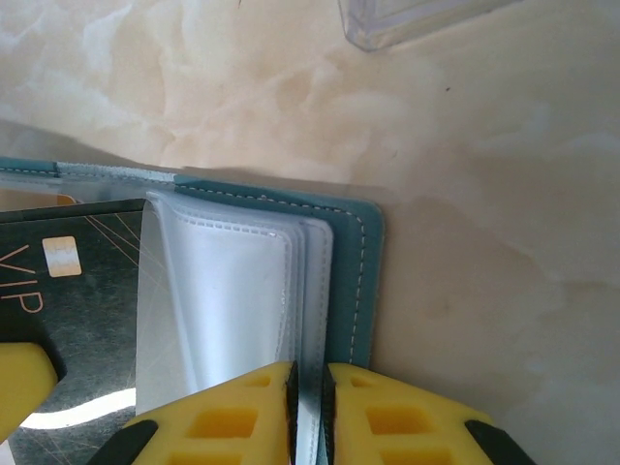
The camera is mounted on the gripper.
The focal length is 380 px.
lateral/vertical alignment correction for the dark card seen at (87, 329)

left: 6.4 centimeters / up: 0.1 centimeters

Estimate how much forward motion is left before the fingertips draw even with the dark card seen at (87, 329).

1.8 centimeters

